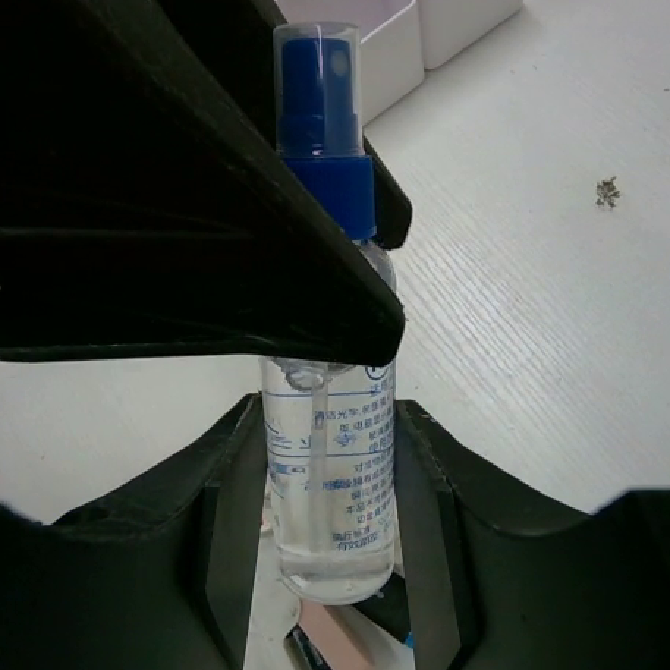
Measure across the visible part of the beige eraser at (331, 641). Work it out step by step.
Physical size ≈ 1.8 cm
Edges: (318, 651), (349, 628)
Apparent size = √((349 − 318)² + (651 − 628)²) = 39 px
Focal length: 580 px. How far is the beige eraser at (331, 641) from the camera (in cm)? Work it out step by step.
Distance from the camera = focal length × physical size ÷ apparent size = 580 × 1.8 ÷ 39 = 26.8 cm
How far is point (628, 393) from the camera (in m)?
0.313
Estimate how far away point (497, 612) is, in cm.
5.6
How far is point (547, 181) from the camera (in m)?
0.366
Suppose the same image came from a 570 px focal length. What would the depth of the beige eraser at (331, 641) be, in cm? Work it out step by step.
Distance from the camera = focal length × physical size ÷ apparent size = 570 × 1.8 ÷ 39 = 26.3 cm
